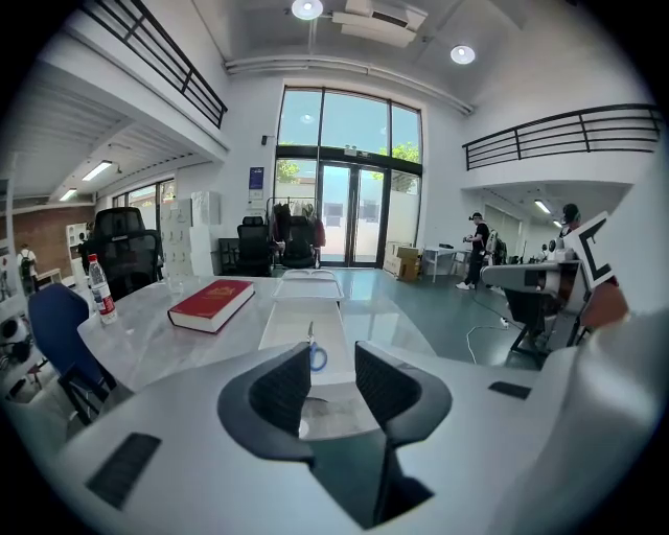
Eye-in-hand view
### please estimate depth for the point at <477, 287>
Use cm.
281

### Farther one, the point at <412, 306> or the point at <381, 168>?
point at <381, 168>

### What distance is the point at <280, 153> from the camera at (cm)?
280

